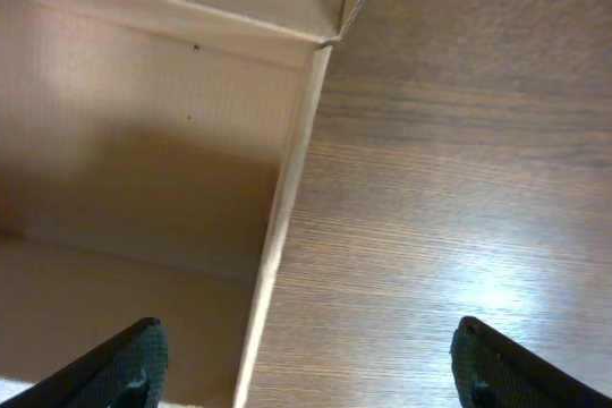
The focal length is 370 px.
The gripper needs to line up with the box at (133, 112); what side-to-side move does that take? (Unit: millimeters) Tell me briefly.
Laterally, the box at (133, 112) lies away from the gripper tips by 97 millimeters left.
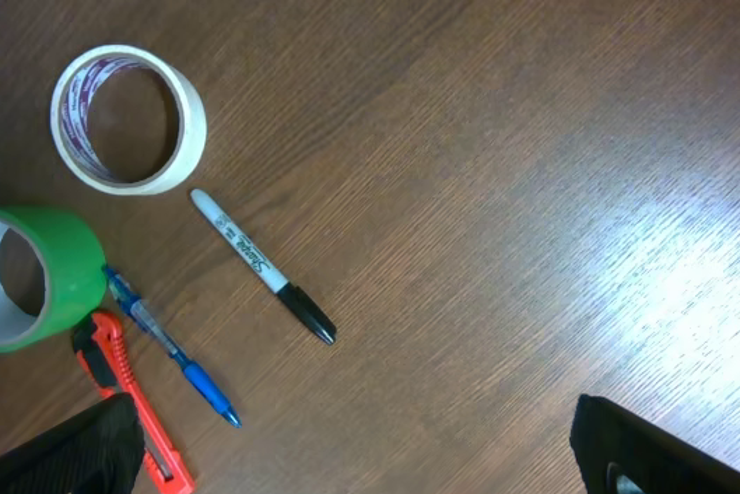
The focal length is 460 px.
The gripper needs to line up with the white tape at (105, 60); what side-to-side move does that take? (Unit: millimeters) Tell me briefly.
Laterally, the white tape at (105, 60) lies away from the gripper tips by 162 millimeters left.
